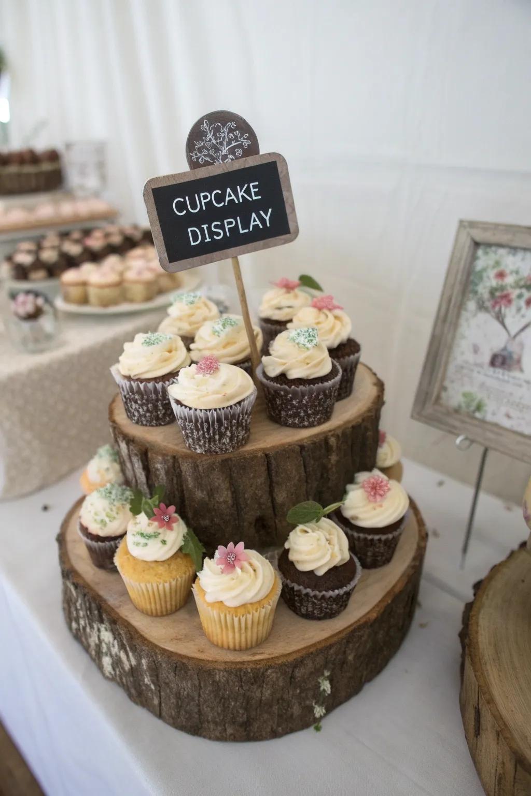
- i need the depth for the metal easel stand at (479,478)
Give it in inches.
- Close to 28.6 in.
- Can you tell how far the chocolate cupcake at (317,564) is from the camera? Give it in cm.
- 58.0 cm, roughly.
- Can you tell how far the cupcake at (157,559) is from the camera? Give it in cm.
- Around 59.3 cm.
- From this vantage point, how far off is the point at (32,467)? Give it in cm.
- Around 89.5 cm.
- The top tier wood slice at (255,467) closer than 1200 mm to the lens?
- yes
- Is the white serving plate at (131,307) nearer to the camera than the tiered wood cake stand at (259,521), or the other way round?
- The tiered wood cake stand is closer to the camera.
